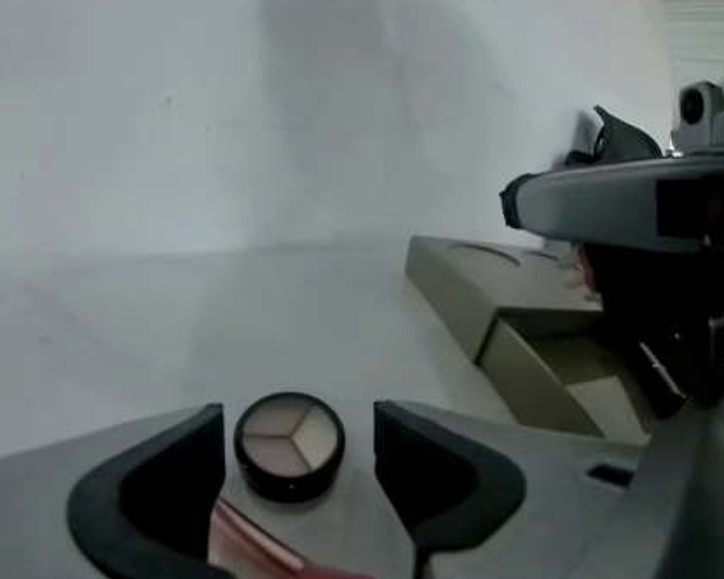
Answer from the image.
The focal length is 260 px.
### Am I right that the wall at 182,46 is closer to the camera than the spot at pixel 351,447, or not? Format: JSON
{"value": false}

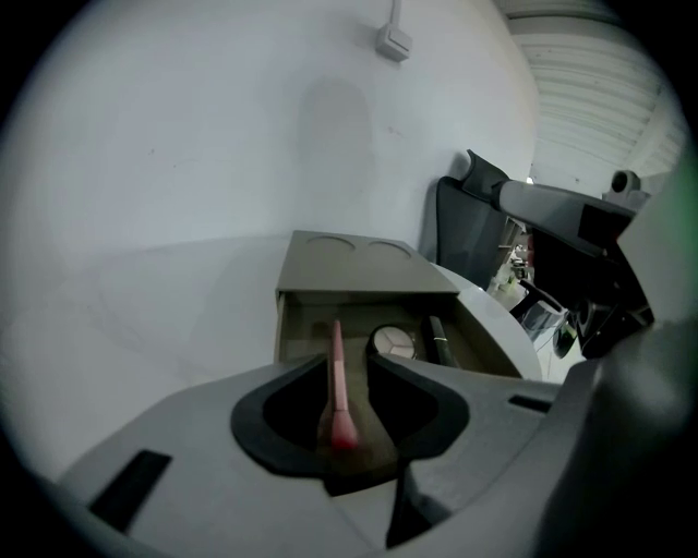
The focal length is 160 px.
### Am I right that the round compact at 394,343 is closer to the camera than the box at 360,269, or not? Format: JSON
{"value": true}

